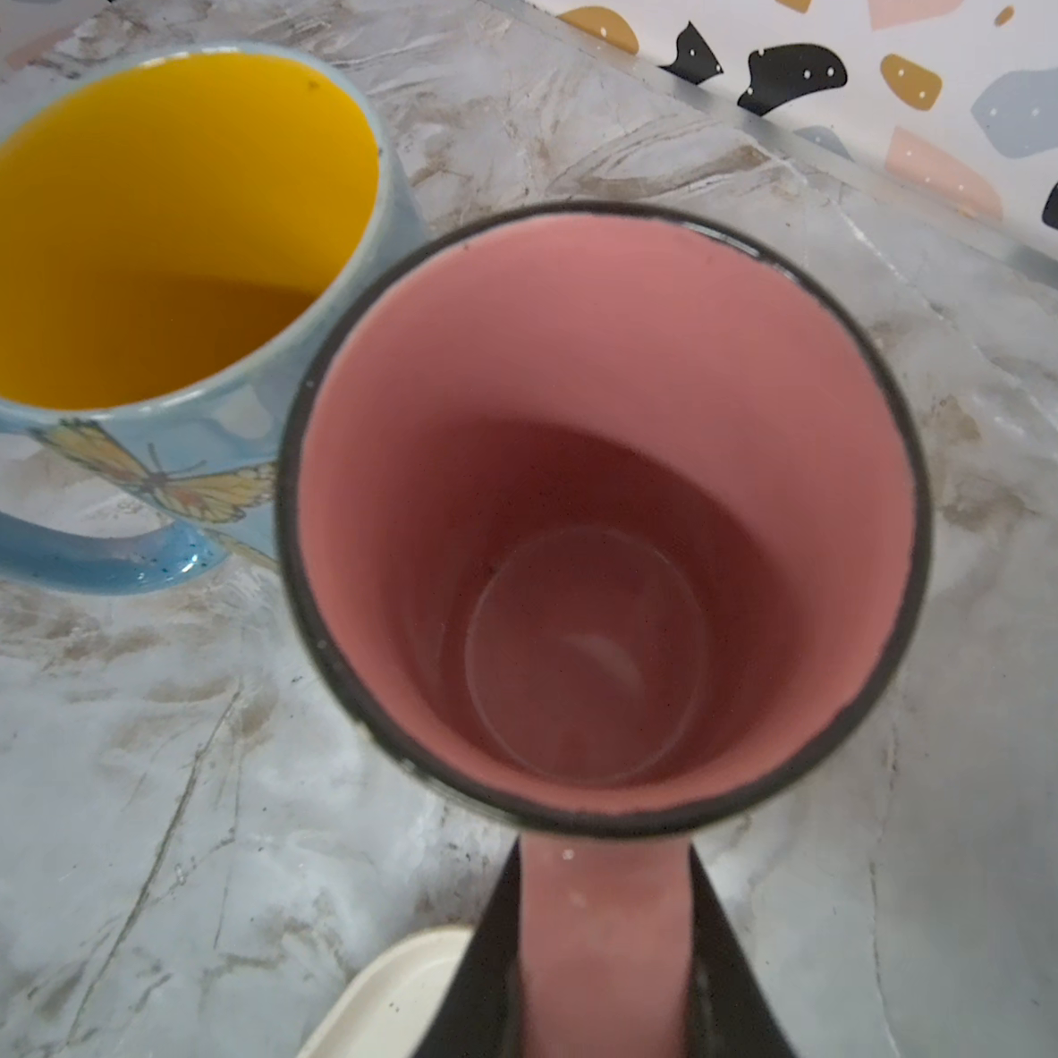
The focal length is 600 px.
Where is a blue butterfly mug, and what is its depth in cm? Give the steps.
Pixel: (153, 250)
Edge pixels: (13, 578), (265, 46)
Size in pixels = √((265 − 13)² + (578 − 46)²) = 589 px
Physical size ≈ 13.4 cm
Depth = focal length × physical size / size in pixels = 600 × 13.4 / 589 = 13.7 cm
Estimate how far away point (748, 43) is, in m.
0.279
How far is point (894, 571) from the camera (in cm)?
7.6
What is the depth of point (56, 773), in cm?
18.8
